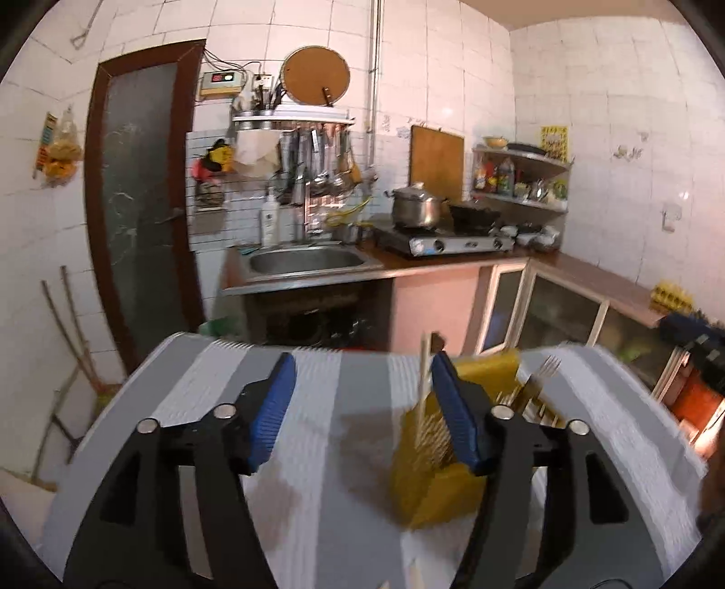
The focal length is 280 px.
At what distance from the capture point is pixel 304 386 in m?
0.417

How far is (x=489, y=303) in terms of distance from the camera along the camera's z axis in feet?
4.466

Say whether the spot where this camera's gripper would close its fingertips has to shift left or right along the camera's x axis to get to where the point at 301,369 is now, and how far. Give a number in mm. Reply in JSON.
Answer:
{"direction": "left", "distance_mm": 103}

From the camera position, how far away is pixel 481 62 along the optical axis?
1443 mm

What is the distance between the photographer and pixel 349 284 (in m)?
1.091

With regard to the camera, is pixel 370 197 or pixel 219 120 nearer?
pixel 219 120

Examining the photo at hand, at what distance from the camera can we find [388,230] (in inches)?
50.70

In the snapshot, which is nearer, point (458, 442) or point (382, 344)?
point (458, 442)

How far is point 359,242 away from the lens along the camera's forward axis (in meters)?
1.409

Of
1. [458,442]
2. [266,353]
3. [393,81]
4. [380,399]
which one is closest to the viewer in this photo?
[458,442]

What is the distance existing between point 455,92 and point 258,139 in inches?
52.77

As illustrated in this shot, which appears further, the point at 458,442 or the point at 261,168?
the point at 261,168

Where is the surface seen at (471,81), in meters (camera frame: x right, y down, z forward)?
(0.785, -1.479, 1.477)

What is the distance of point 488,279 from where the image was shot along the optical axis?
131.3cm

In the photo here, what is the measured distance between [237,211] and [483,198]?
160.9 centimetres

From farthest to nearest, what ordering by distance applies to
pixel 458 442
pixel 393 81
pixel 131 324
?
1. pixel 393 81
2. pixel 131 324
3. pixel 458 442

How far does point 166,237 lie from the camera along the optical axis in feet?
3.710

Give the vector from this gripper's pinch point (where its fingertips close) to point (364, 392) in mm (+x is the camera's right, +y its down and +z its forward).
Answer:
(4, 126, 286)

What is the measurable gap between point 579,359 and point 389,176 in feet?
4.415

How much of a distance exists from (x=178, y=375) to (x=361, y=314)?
999mm

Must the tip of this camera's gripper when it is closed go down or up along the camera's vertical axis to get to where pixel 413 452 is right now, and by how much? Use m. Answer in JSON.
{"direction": "down", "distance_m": 0.102}

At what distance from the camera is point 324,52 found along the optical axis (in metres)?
1.066

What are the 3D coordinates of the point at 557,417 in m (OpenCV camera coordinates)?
(0.187, 0.124, 0.198)

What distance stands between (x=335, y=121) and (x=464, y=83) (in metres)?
1.075

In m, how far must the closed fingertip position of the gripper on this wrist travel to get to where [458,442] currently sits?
0.063

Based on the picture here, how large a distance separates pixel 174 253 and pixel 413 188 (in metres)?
1.220

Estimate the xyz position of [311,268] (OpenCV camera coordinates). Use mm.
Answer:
(-186, -76, 1031)
